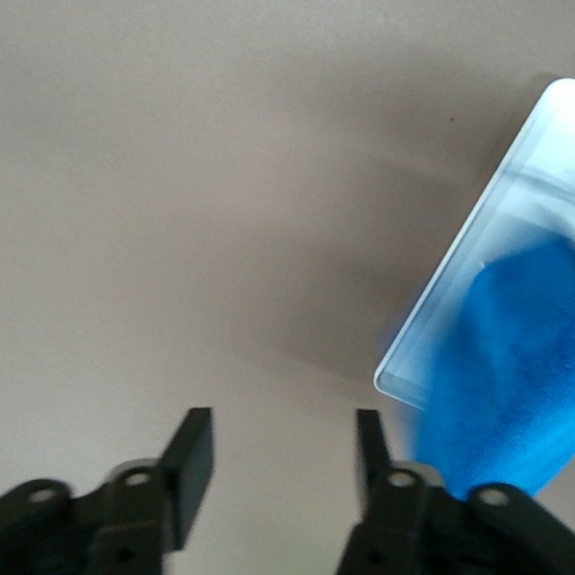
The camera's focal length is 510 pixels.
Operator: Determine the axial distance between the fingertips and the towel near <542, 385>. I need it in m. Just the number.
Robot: 0.057
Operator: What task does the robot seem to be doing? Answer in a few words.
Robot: Moving a cloth into or out of a container
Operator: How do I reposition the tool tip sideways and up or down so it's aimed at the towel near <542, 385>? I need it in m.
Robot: 0.109 right; 0.004 up
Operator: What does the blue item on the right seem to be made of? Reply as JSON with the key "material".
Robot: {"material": "fabric"}
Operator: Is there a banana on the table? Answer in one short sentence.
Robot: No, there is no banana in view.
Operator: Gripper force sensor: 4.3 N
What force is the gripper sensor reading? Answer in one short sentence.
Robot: The gripper force sensor reads 4.3 N.
